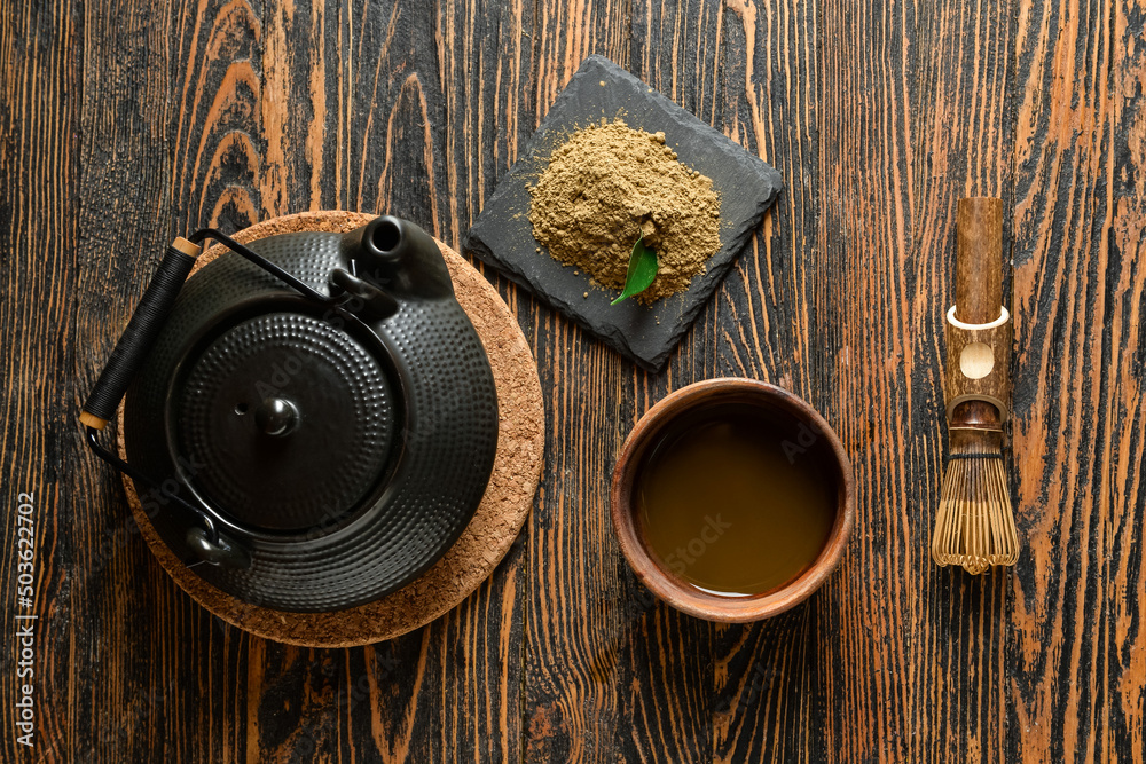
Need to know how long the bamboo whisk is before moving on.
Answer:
175 mm
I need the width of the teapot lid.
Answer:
86 mm
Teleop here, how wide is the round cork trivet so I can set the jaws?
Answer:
196 mm
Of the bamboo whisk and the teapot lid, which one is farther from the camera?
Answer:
The bamboo whisk
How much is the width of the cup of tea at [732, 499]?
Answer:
109 mm
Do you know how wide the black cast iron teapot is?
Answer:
161 mm
